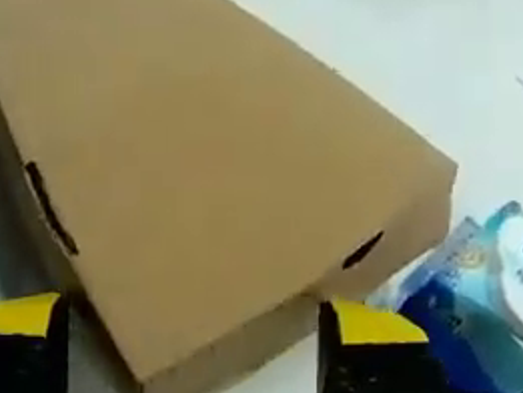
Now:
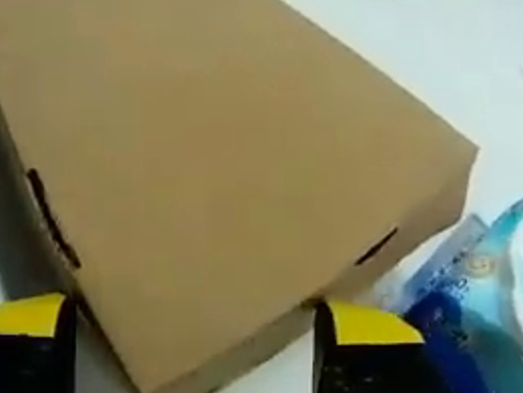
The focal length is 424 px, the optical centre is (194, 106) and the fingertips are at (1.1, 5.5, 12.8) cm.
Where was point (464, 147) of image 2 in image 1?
[444, 163]
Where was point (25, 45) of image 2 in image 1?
[26, 51]
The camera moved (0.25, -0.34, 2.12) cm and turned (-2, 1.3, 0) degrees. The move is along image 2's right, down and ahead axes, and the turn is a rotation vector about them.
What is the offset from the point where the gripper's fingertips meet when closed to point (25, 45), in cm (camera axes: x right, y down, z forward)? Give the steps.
Same point in image 1: (26, 51)
Lens distortion: too large to triangulate
Estimated depth ≈ 17.7 cm
Right of the camera ≈ -7.6 cm
Down from the camera ≈ -2.7 cm
Offset = (right, down, depth) - fingertips = (-7.6, -2.7, 17.7) - (1.1, 5.5, 12.8) = (-8.7, -8.2, 4.9) cm
If I closed now, would that point be between the fingertips? no
